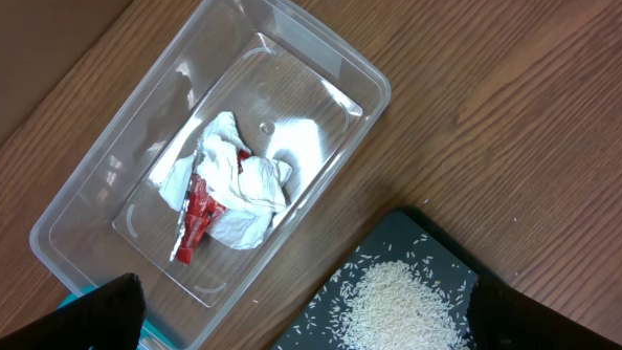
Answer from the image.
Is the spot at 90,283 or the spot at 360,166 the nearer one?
The spot at 90,283
